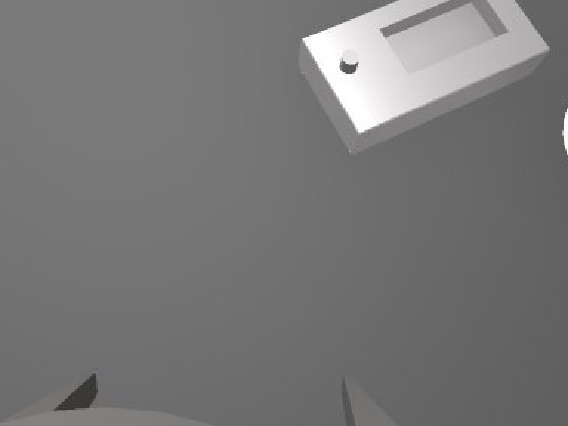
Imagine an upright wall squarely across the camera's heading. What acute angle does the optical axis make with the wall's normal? 68 degrees
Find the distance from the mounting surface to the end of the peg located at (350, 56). 6 mm
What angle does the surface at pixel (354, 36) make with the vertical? 90 degrees
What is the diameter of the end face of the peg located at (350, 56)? 7 mm
